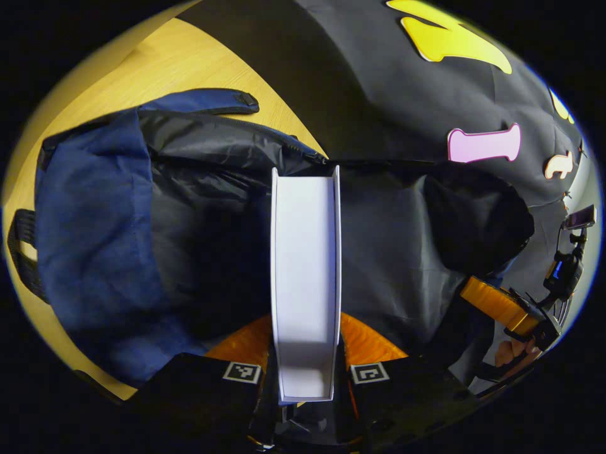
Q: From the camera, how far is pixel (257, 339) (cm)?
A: 9.5 cm
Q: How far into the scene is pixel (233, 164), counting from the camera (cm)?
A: 16.2 cm
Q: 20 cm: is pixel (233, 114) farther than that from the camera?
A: yep
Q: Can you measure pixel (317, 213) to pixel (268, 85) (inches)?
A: 16.7 in
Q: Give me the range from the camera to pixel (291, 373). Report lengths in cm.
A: 9.3 cm
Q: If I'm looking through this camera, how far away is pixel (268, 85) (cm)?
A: 33.2 cm
